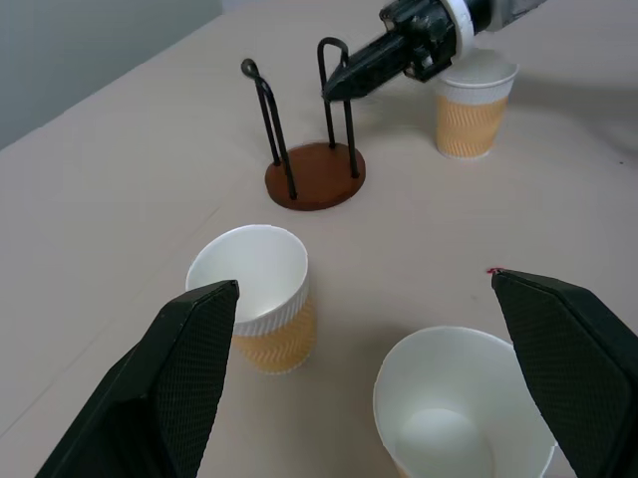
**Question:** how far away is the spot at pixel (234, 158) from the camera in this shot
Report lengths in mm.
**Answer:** It's 425 millimeters away.

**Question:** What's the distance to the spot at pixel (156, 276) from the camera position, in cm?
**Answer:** I'd say 33.6 centimeters.

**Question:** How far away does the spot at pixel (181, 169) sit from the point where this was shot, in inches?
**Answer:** I'd say 16.8 inches.

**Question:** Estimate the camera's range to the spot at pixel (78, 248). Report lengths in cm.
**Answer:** Maybe 37.1 centimeters.

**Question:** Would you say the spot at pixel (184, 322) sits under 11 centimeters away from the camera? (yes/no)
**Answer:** Yes

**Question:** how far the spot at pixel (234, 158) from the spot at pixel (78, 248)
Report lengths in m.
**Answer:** Somewhere around 0.177 meters.

